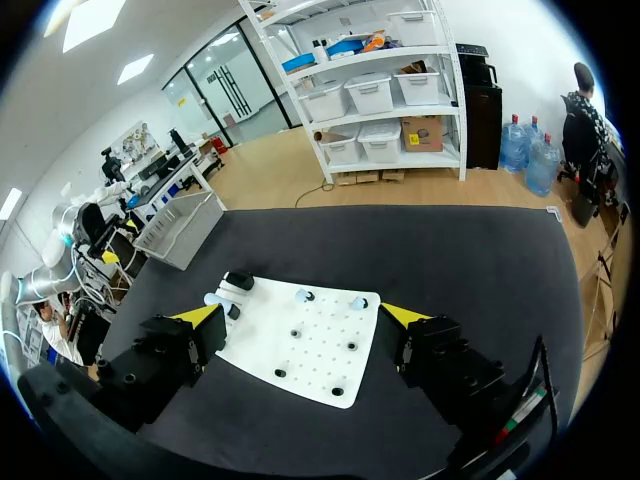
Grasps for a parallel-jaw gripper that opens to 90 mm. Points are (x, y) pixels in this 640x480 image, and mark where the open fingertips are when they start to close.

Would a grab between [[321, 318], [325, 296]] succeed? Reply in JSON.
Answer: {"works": false, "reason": "misses"}

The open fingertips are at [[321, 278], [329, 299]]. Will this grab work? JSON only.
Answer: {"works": false, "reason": "misses"}

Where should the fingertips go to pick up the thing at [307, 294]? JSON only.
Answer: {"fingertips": [[298, 309], [312, 284]]}

